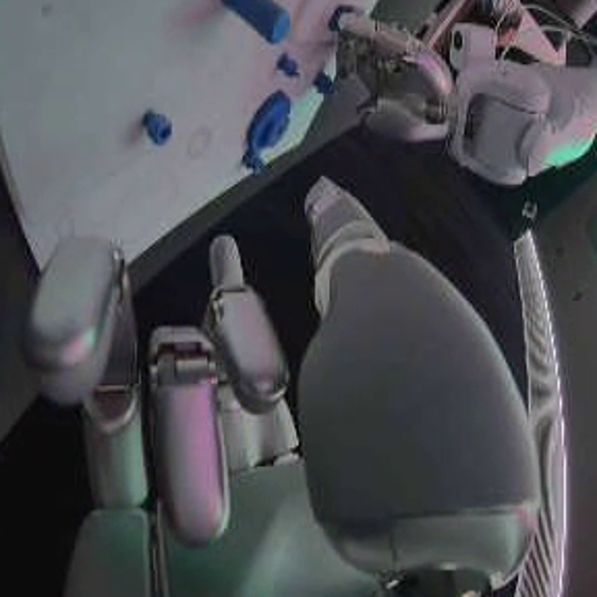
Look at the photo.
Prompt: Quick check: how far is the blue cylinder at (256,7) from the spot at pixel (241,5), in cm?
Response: About 0.9 centimeters.

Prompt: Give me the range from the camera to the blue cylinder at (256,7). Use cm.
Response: About 10.8 centimeters.

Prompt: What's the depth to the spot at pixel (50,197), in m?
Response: About 0.102 meters.

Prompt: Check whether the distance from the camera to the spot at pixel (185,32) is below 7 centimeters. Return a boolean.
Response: False

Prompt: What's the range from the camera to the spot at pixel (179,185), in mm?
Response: About 222 millimeters.

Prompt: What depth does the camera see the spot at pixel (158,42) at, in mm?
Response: About 101 millimeters.

